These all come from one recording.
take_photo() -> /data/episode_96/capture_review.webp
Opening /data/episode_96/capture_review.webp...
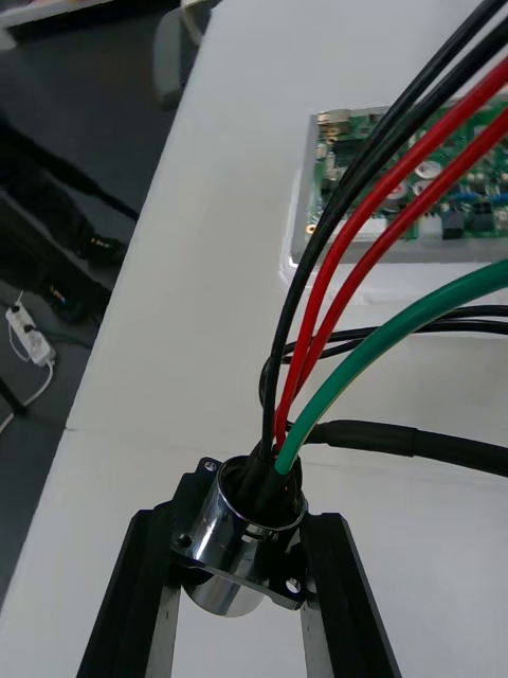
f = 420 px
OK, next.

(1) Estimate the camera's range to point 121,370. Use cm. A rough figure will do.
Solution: Approx. 49 centimetres.
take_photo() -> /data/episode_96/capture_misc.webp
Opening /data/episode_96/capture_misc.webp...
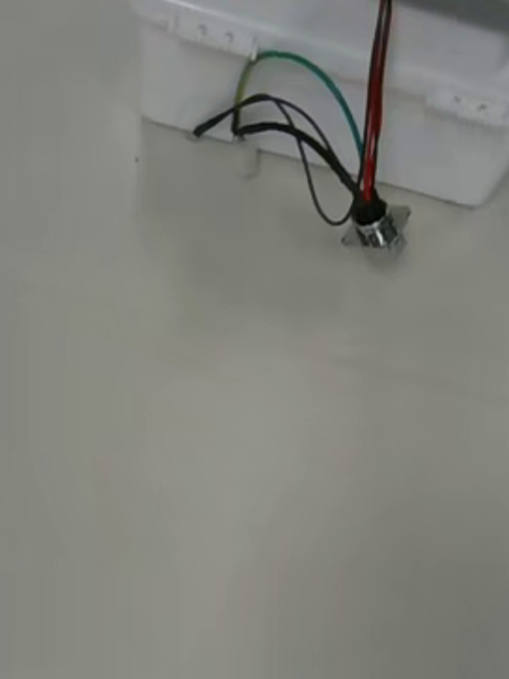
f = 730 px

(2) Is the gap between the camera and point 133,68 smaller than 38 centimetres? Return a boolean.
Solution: False
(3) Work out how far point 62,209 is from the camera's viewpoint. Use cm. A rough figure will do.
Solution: Approx. 46 centimetres.
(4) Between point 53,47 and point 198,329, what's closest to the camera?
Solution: Point 198,329.
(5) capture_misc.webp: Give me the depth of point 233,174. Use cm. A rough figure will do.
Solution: Approx. 50 centimetres.
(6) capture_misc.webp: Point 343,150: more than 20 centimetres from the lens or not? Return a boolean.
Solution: True
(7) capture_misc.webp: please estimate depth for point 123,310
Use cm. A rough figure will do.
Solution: Approx. 44 centimetres.
